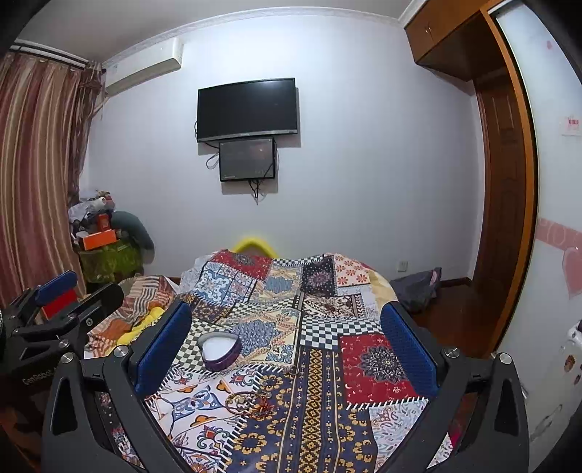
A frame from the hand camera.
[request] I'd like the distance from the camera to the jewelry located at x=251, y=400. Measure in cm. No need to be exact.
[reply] 29 cm
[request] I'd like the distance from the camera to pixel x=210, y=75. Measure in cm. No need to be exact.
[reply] 136 cm
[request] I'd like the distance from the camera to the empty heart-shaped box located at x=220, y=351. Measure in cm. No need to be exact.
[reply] 43 cm
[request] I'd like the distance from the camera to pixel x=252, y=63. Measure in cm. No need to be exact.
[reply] 133 cm
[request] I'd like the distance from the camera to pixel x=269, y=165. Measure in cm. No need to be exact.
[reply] 147 cm
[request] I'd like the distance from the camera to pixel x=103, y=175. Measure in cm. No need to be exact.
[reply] 158 cm
